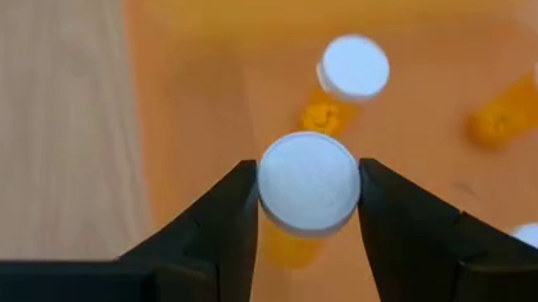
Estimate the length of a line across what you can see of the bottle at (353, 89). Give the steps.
Real span ≈ 2.3 cm
Edge pixels: (317, 78), (375, 96)
Span in the image = √((375 - 317)² + (96 - 78)²) = 61 px
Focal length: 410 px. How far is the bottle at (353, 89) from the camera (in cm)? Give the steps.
Distance from the camera = focal length · real span / span in the image = 410 · 2.3 / 61 = 15.5 cm
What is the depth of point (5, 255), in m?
0.174
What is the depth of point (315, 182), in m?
0.104
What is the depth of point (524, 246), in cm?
6.3
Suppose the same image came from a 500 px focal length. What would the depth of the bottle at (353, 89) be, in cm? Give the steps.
Distance from the camera = focal length · real span / span in the image = 500 · 2.3 / 61 = 18.9 cm
